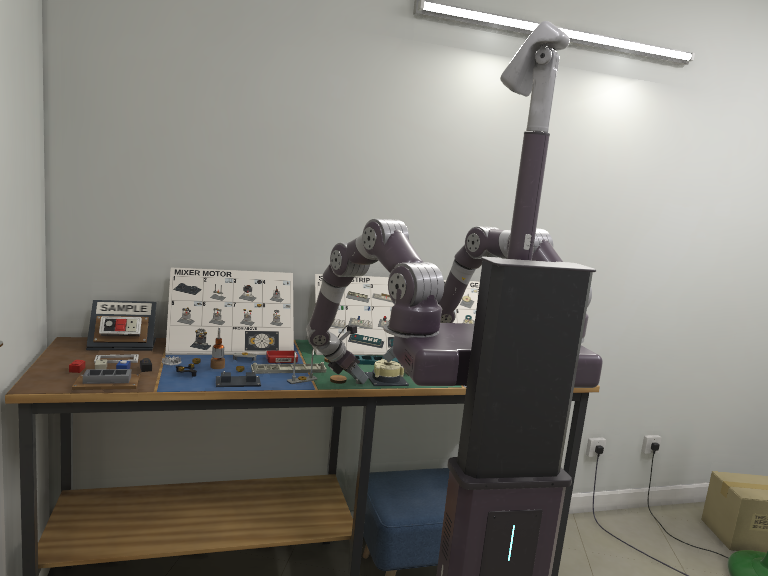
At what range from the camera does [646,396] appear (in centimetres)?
275.4

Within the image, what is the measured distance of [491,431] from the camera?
1157 mm

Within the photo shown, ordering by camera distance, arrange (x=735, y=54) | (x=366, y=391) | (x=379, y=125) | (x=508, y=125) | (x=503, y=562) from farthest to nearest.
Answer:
(x=735, y=54)
(x=508, y=125)
(x=379, y=125)
(x=366, y=391)
(x=503, y=562)

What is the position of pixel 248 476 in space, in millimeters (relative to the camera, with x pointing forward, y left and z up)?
(2268, 535, -745)

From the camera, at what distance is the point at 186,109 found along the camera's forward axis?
1934 mm

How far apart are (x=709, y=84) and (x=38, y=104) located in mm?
2598

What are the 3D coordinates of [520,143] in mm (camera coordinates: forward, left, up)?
(2300, -547, 579)

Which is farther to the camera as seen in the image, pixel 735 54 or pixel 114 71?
pixel 735 54

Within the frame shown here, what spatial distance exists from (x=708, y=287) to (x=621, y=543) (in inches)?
49.13

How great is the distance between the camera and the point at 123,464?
2.121m

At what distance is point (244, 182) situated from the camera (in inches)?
80.11

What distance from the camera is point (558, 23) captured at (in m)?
2.240

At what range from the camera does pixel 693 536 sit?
2663 mm

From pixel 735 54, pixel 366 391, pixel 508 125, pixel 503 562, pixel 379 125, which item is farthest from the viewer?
pixel 735 54

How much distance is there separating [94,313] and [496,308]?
1.430m

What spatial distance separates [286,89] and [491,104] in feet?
2.596

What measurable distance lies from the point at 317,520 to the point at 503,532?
0.961 meters

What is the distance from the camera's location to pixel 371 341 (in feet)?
6.906

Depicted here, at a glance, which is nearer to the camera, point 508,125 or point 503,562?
point 503,562

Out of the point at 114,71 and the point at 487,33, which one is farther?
the point at 487,33

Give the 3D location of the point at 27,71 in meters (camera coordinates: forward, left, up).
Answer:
(1.650, 1.024, 0.622)

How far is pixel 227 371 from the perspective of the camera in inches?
70.47

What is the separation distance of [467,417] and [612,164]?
1682mm
